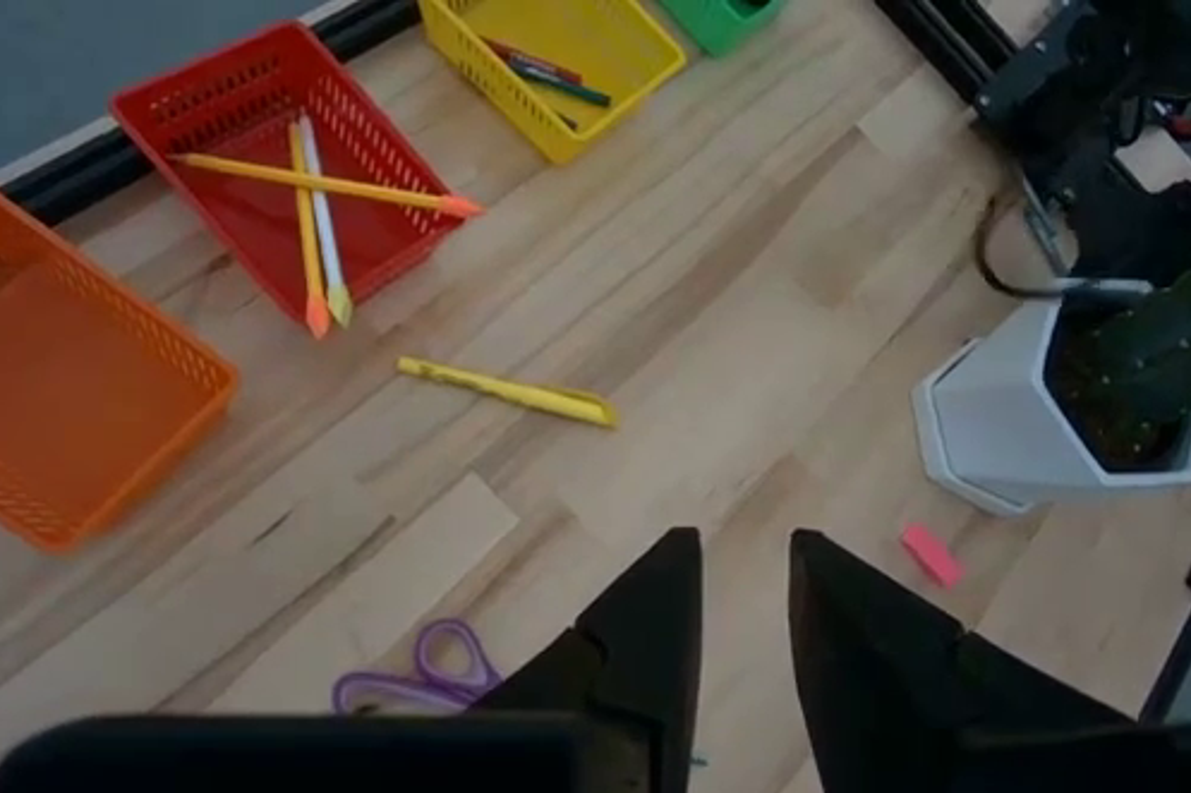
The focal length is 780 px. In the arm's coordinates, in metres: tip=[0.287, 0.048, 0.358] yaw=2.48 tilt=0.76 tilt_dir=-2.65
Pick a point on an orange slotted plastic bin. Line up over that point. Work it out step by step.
Orange slotted plastic bin: pixel (73, 391)
Where the gripper would land: (471, 673)
Error right in the picture ≈ -0.216 m
Error up in the picture ≈ 0.137 m
Picture right, in the arm's axes = (cos(yaw), sin(yaw)) = (cos(2.48), sin(2.48)) = (-0.789, 0.614)
Picture up, in the arm's axes = (-sin(yaw), cos(yaw)) = (-0.614, -0.789)
Move = error right · picture right + error up · picture up = -0.216 · (-0.789, 0.614) + 0.137 · (-0.614, -0.789) = (0.086, -0.241) m
New position = tip + move = (0.287, 0.048) + (0.086, -0.241) = (0.373, -0.193) m
Distance to move = √(0.086² + (-0.241)²) = 0.256 m
Lined up to begin with (within 0.02 m)? 0.256 ≥ 0.02, so no
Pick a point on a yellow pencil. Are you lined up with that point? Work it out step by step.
Yellow pencil: pixel (451, 204)
Where the gripper would land: (471, 673)
Error right in the picture ≈ -0.040 m
Error up in the picture ≈ 0.244 m
Picture right, in the arm's axes = (cos(yaw), sin(yaw)) = (cos(2.48), sin(2.48)) = (-0.789, 0.614)
Picture up, in the arm's axes = (-sin(yaw), cos(yaw)) = (-0.614, -0.789)
Move = error right · picture right + error up · picture up = -0.040 · (-0.789, 0.614) + 0.244 · (-0.614, -0.789) = (-0.118, -0.217) m
New position = tip + move = (0.287, 0.048) + (-0.118, -0.217) = (0.169, -0.169) m
Distance to move = √((-0.118)² + (-0.217)²) = 0.247 m
Lined up (within 0.02 m)? 0.247 ≥ 0.02, so no
